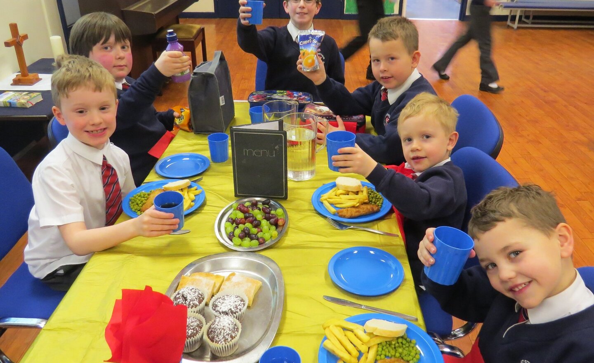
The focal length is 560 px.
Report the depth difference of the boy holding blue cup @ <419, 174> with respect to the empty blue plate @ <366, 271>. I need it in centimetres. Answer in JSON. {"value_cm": 24}
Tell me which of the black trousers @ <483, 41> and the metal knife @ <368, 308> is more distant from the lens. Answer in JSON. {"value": "black trousers"}
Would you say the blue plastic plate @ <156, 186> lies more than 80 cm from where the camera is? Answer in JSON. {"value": true}
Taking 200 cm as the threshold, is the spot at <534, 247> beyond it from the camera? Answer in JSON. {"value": false}
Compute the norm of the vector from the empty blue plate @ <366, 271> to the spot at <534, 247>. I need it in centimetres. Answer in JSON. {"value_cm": 38}
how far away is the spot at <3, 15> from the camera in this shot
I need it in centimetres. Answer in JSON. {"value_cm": 297}
